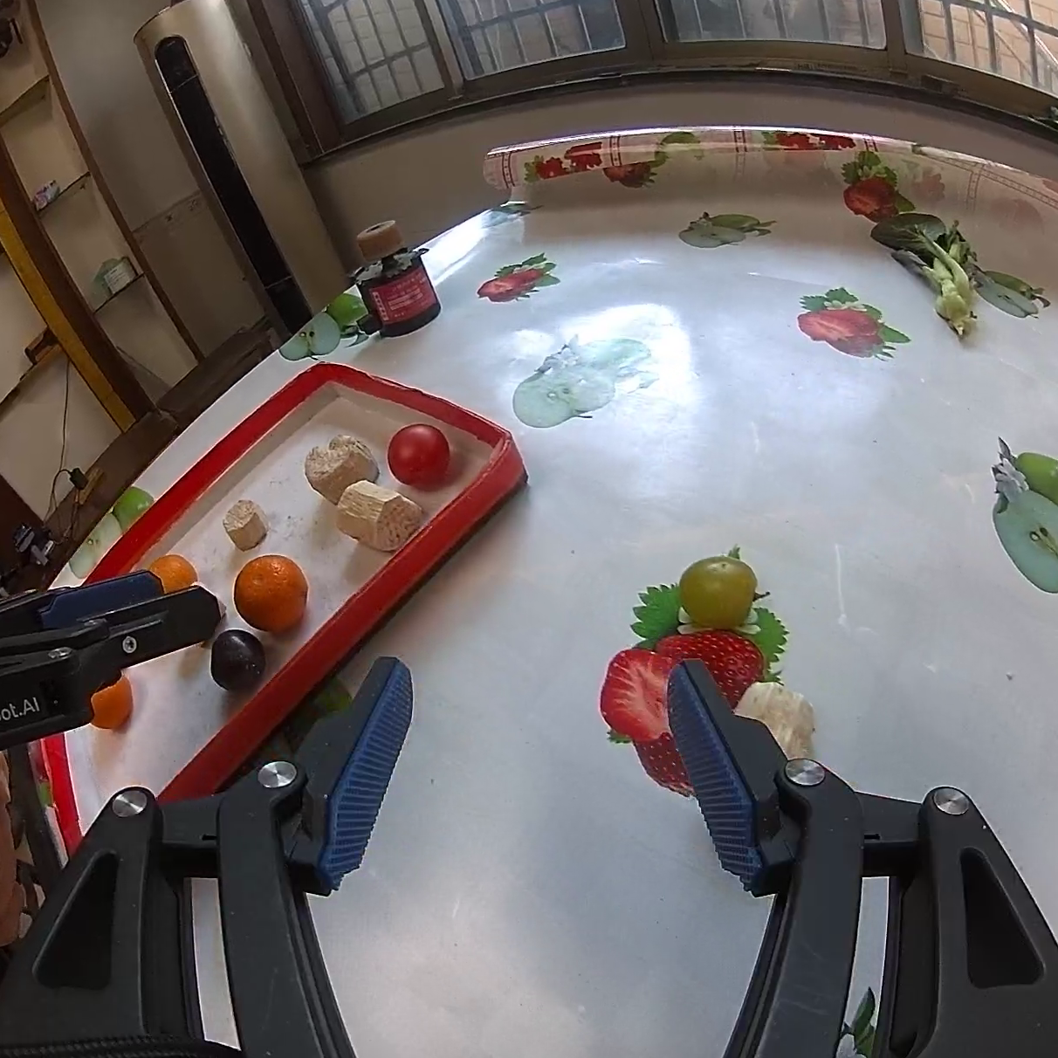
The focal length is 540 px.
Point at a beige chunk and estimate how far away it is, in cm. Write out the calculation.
Pixel: (379, 517)
Endpoints: (364, 543), (390, 490)
Span in the image = √((390 - 364)² + (543 - 490)²) = 59 px
Real span ≈ 2.7 cm
Distance = focal length × real span / span in the image = 540 × 2.7 / 59 = 24.7 cm
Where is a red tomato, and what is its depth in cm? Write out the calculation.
Pixel: (417, 454)
Endpoints: (419, 424), (419, 487)
Span in the image = 487 - 424 = 63 px
Real span ≈ 3.2 cm
Distance = focal length × real span / span in the image = 540 × 3.2 / 63 = 27.4 cm
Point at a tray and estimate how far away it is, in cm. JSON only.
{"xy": [189, 734], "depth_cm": 20.6}
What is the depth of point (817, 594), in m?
0.18
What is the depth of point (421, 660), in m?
0.21
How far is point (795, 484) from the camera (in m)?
0.22
